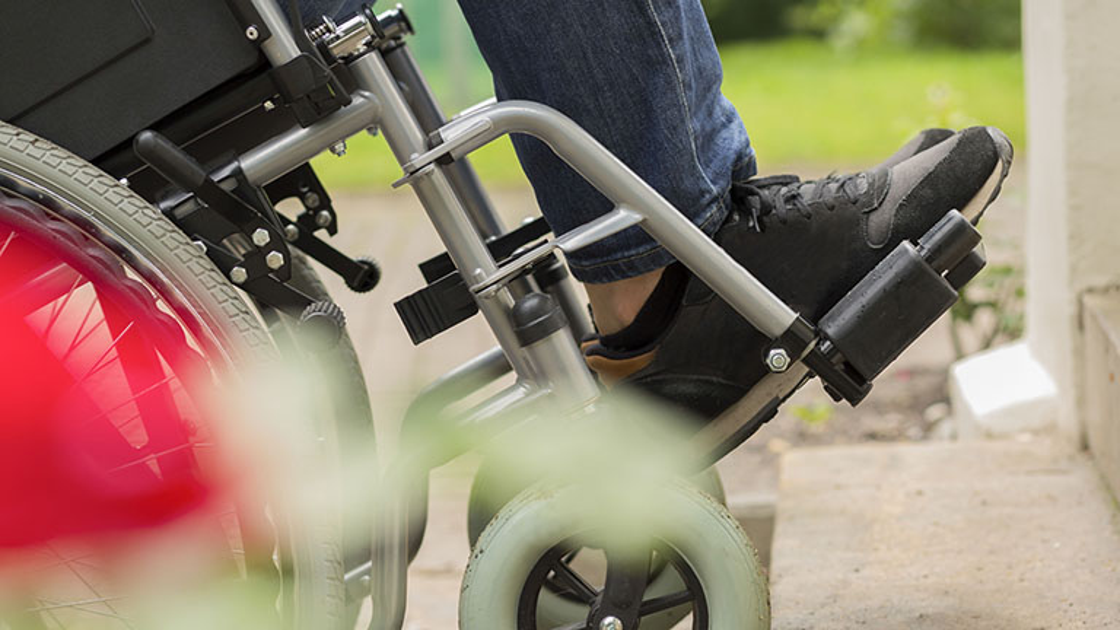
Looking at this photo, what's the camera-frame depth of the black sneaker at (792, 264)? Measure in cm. 140.9cm
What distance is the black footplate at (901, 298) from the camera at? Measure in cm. 136.1cm
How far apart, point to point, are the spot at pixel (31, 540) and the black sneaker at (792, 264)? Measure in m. 0.497m
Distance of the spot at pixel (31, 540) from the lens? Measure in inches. 51.1in
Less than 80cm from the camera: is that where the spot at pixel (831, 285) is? No
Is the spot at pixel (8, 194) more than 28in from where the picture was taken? Yes
